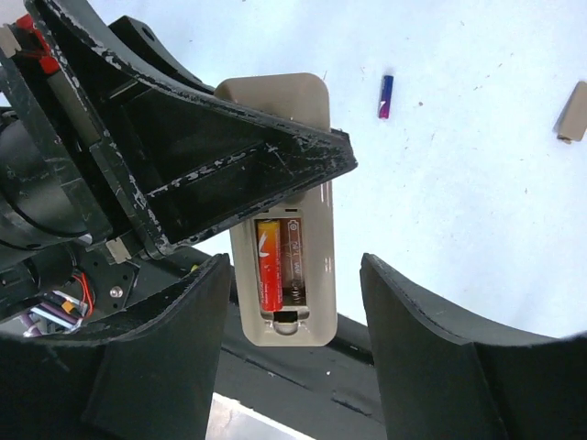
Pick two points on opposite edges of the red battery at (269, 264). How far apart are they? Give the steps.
Physical size ≈ 4.3 cm
Edges: (267, 220), (273, 311)
Size in pixels = √((273 − 267)² + (311 − 220)²) = 91 px
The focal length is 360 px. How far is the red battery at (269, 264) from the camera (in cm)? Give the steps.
Distance = focal length × physical size / size in pixels = 360 × 4.3 / 91 = 17.0 cm
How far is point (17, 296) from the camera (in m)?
0.322
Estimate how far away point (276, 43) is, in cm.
38.0
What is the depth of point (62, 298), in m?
0.452
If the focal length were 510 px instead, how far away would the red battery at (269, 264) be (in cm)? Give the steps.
Distance = focal length × physical size / size in pixels = 510 × 4.3 / 91 = 24.1 cm
